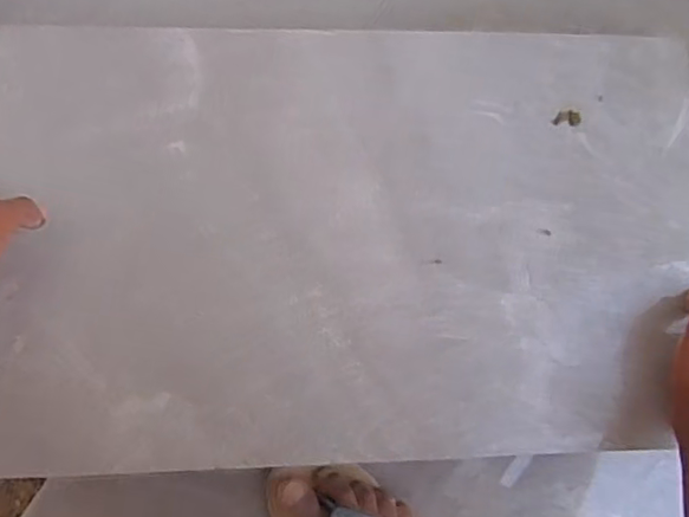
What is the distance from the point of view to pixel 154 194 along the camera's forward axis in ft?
1.774

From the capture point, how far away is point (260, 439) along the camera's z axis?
1.761 ft

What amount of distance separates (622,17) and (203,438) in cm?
55.8

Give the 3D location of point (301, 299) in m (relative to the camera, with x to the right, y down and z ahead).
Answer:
(-0.035, 0.033, 0.550)

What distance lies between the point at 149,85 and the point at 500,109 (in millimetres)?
294

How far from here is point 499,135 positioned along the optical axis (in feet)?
1.907

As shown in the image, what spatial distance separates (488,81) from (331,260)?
205 millimetres

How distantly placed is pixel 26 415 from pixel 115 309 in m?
0.102

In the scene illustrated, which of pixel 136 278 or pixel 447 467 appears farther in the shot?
pixel 447 467

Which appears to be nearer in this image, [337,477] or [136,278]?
[136,278]

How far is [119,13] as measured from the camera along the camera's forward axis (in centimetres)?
62.2

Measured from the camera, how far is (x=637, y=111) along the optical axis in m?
0.601

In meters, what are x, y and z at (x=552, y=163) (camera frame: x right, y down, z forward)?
(0.177, -0.081, 0.590)

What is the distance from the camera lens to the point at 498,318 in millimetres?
566

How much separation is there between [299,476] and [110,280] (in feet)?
0.783

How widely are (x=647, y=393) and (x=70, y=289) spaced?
0.482 m

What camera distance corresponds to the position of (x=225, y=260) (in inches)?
21.39

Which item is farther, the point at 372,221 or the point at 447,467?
the point at 447,467

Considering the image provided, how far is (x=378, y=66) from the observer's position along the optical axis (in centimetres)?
57.0

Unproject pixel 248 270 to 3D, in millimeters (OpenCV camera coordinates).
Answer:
(-77, 9, 545)

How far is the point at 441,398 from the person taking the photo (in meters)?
0.552
